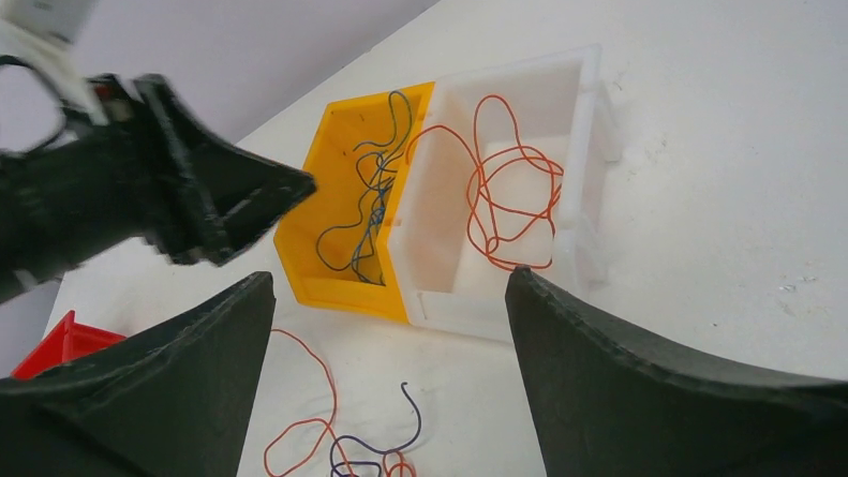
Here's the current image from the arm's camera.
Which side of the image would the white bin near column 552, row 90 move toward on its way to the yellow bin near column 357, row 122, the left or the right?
Left.

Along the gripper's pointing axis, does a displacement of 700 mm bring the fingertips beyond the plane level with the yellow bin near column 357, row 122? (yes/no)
Yes.

